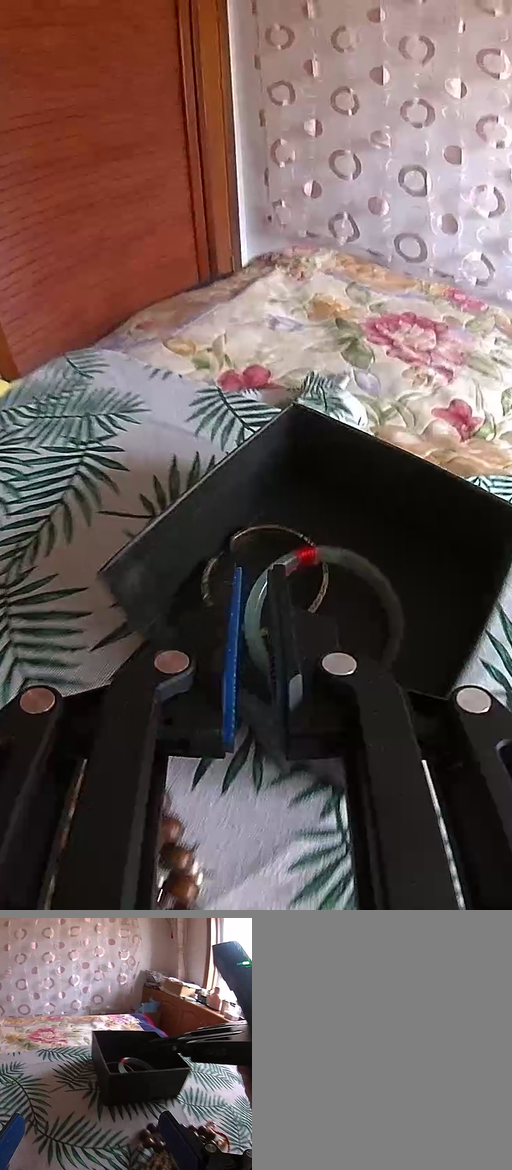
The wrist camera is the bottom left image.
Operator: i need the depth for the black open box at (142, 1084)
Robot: 21.1 cm
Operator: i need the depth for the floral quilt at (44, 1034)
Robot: 102.2 cm
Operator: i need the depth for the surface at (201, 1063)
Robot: 36.9 cm
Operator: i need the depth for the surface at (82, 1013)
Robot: 209.6 cm
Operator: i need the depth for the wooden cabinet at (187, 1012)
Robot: 165.0 cm
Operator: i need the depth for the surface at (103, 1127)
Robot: 18.1 cm
